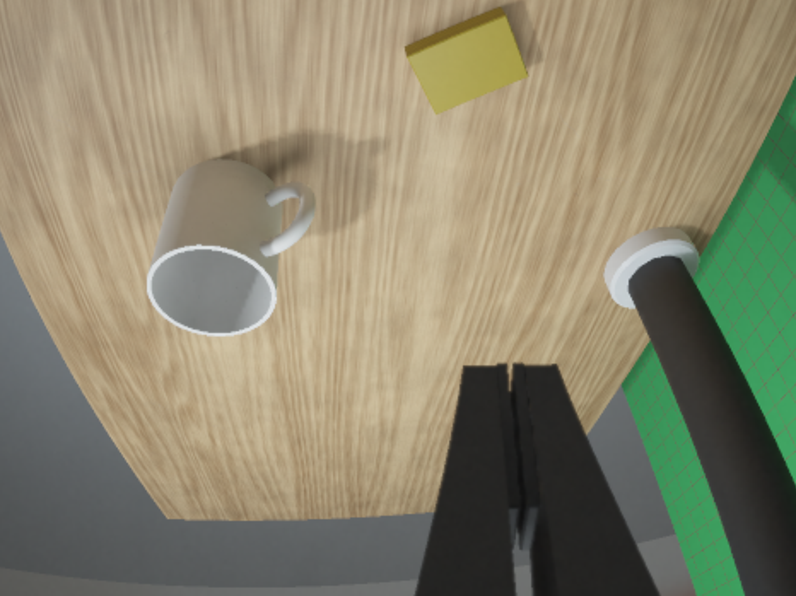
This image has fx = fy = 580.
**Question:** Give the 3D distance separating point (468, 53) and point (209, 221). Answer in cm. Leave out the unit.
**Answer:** 18.3

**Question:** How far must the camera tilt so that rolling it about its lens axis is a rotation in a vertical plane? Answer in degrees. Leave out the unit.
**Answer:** 41

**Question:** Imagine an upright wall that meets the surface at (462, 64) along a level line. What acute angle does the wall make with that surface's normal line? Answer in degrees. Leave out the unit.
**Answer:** 0

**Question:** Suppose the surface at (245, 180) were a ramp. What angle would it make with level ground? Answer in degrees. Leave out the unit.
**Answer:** 90

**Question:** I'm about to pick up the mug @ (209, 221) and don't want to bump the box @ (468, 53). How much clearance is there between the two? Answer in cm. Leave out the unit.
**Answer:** 9.1

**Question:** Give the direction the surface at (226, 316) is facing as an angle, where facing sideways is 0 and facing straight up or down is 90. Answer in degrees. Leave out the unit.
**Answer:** 0

